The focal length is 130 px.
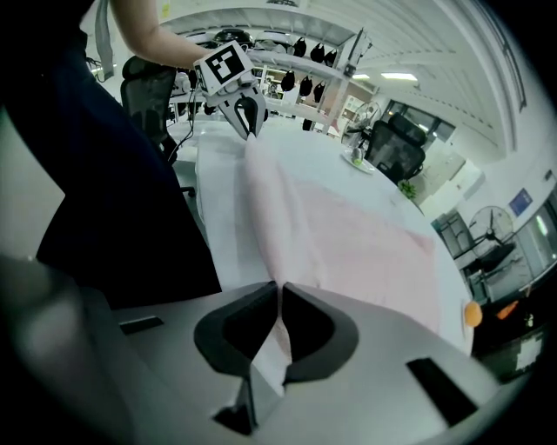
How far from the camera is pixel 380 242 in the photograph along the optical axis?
22.2cm

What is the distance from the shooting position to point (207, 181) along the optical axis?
219 mm

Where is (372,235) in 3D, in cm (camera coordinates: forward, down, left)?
(22.7, 3.0, -18.4)

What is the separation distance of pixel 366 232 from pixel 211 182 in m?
0.31

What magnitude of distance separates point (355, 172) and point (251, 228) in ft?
1.29

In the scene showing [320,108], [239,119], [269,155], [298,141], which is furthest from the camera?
[320,108]

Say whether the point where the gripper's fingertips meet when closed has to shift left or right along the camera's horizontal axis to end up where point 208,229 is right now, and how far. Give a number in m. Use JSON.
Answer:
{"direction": "left", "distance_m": 0.091}

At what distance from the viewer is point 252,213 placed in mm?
196

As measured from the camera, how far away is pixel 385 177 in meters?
0.46

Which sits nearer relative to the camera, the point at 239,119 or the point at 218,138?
the point at 239,119

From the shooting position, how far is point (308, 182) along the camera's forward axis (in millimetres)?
280

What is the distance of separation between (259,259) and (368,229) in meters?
0.22

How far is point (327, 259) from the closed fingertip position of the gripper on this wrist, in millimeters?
105

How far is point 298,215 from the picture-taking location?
0.21m

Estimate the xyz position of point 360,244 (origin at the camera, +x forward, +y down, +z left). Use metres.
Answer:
(0.207, 0.042, -0.142)

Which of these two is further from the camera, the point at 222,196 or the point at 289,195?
the point at 289,195

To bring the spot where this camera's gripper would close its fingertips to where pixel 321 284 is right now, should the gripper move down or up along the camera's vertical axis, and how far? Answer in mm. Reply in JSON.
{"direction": "down", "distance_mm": 29}

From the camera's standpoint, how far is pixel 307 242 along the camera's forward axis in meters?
0.19

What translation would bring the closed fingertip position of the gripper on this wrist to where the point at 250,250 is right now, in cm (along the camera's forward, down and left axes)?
(5.6, -1.5, 3.1)

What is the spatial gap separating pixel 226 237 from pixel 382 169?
4.153 ft

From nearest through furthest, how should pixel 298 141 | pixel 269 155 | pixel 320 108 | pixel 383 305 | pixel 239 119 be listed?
pixel 383 305, pixel 239 119, pixel 269 155, pixel 298 141, pixel 320 108

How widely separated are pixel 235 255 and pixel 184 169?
1790 millimetres

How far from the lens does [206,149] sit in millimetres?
285

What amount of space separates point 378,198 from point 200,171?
0.45 m

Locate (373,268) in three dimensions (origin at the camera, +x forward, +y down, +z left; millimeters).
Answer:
(183, 80, -155)

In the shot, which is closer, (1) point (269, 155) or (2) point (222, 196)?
(2) point (222, 196)

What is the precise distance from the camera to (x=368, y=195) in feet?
1.03
